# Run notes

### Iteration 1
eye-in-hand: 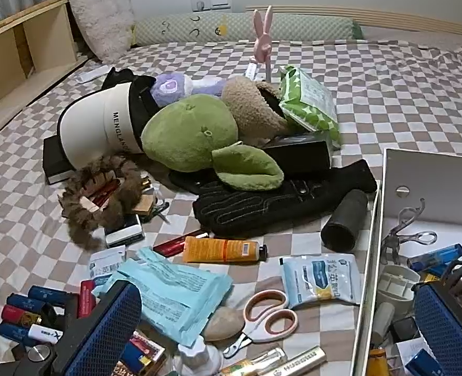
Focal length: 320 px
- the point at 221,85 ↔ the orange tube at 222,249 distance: 39.9 centimeters.
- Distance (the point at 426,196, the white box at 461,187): 5.3 centimeters.

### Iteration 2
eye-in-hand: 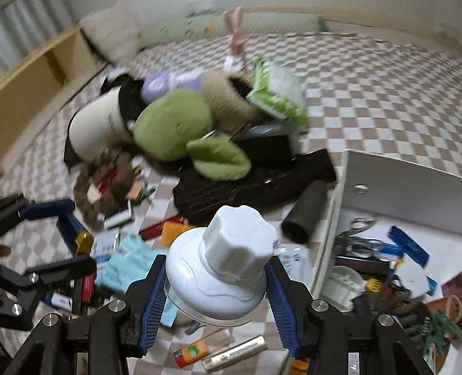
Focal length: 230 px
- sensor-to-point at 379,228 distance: 29.8 centimeters.

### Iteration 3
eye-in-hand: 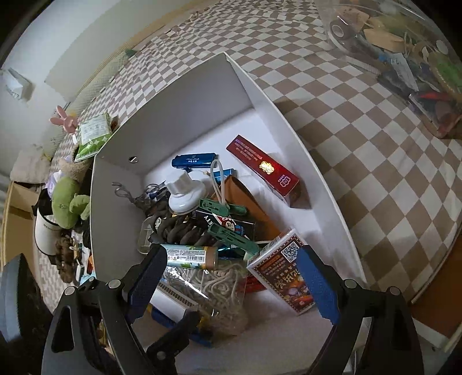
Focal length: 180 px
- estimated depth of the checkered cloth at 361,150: 19.4 centimeters.

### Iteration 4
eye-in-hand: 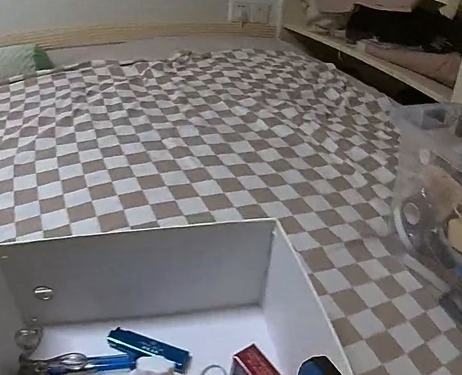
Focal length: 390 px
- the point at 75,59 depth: 111.9 centimeters.

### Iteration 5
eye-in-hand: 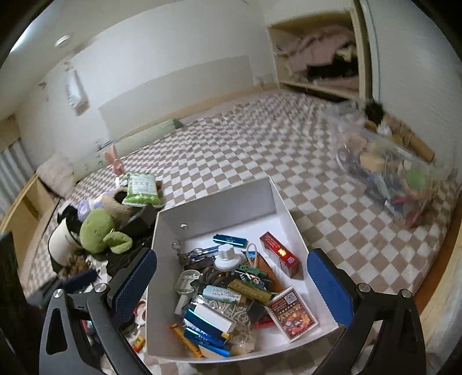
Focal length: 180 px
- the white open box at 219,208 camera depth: 40.0 centimeters.
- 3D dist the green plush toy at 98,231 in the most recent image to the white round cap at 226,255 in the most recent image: 42.6 centimeters.
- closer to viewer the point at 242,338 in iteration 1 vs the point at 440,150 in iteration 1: The point at 242,338 in iteration 1.
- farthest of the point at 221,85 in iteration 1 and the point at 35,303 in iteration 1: The point at 221,85 in iteration 1.
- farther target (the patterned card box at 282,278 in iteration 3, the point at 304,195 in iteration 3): The point at 304,195 in iteration 3.
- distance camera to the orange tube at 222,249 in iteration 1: 41.6 centimeters.
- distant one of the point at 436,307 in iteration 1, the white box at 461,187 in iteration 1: The white box at 461,187 in iteration 1.
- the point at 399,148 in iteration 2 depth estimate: 38.5 centimeters.
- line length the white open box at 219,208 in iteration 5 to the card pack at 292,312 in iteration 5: 26.4 centimeters.
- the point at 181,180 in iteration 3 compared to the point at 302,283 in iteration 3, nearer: The point at 302,283 in iteration 3.
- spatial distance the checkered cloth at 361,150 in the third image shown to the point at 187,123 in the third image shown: 26.3 centimeters.
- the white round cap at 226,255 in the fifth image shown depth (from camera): 31.1 centimeters.
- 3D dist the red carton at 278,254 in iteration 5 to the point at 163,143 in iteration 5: 96.7 centimeters.
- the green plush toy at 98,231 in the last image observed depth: 43.2 centimeters.
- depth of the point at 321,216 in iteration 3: 15.7 centimeters.
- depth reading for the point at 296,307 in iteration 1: 34.6 centimeters.
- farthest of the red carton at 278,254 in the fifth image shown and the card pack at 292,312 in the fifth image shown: The red carton.
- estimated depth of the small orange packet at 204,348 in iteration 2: 23.8 centimeters.
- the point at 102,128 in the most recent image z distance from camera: 98.6 centimeters.
